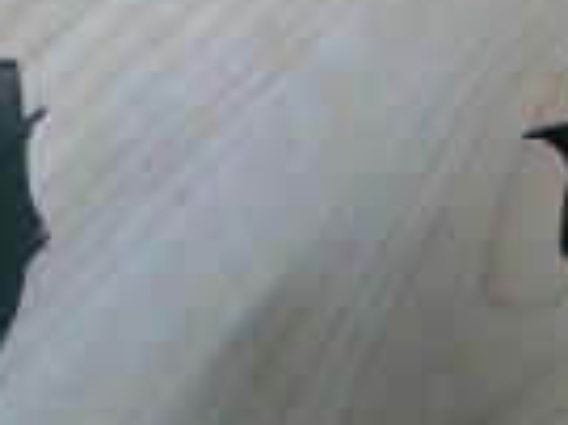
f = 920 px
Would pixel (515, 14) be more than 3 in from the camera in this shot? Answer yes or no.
Yes
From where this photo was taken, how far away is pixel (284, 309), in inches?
5.3 in
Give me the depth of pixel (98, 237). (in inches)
5.6 in
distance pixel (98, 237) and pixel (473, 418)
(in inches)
2.4 in
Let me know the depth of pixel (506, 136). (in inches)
5.3 in
